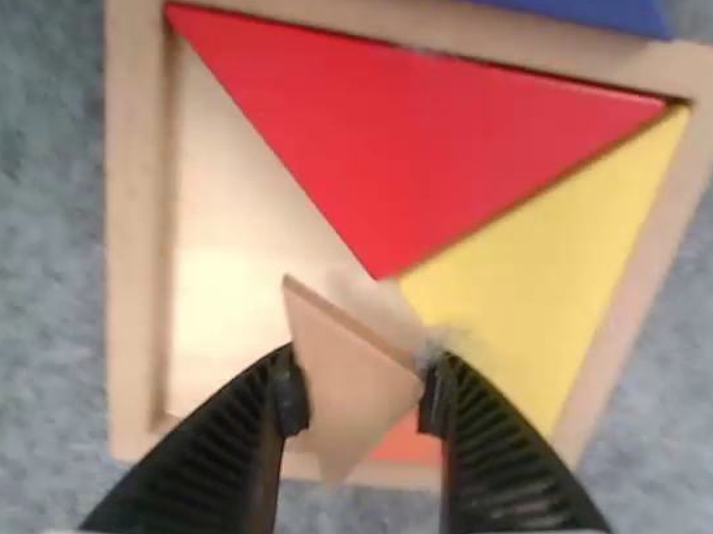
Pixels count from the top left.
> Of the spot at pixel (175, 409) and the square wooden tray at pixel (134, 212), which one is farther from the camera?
the spot at pixel (175, 409)
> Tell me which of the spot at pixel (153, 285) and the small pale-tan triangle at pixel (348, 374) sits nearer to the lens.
the small pale-tan triangle at pixel (348, 374)
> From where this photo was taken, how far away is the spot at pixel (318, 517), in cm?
19 cm
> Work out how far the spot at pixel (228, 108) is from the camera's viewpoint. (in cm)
13 cm
